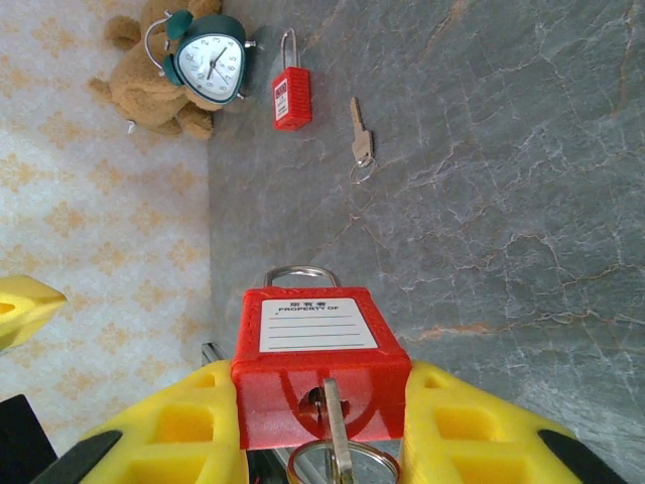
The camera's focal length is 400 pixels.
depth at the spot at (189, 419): 7.2cm.
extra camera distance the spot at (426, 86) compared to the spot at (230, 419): 15.8cm.
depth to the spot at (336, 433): 7.2cm.
